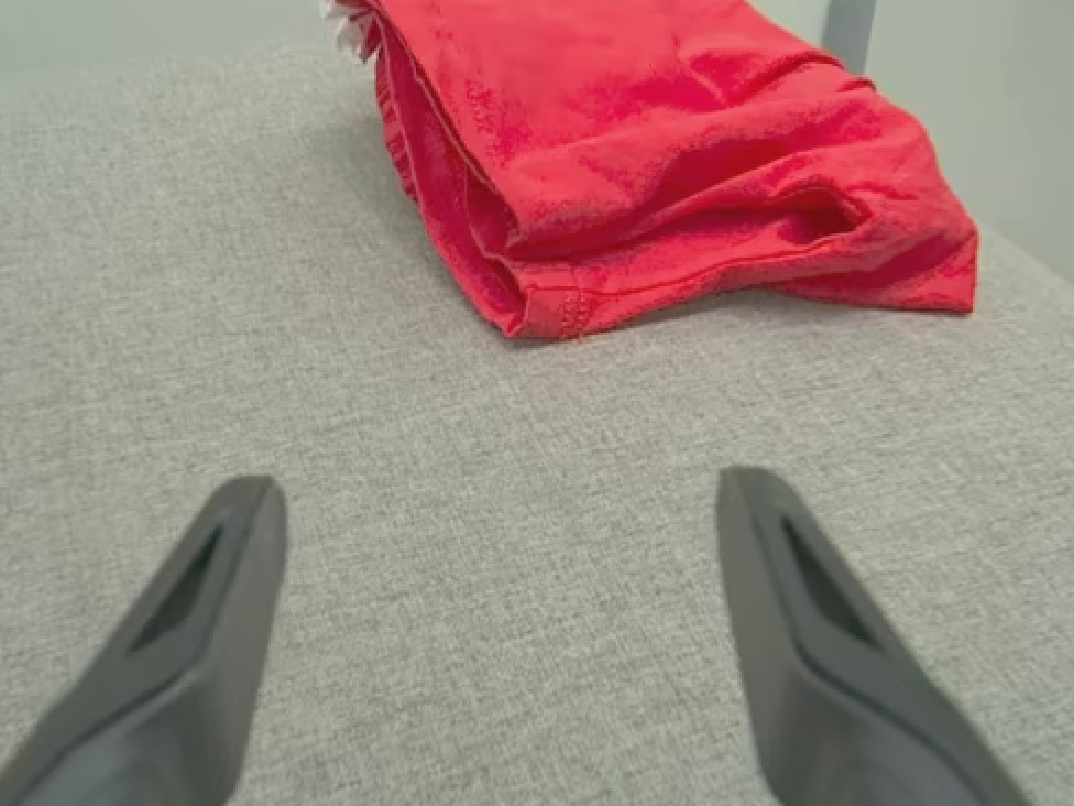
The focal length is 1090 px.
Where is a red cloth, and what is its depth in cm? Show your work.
Location: (650, 155)
Endpoints: (390, 149), (925, 134)
Size in the image = √((925 - 390)² + (149 - 134)²) = 535 px
Physical size ≈ 14.5 cm
Depth = focal length × physical size / size in the image = 1090 × 14.5 / 535 = 29.5 cm
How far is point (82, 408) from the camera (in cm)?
24.9
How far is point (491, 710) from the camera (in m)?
0.193
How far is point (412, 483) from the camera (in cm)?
23.3
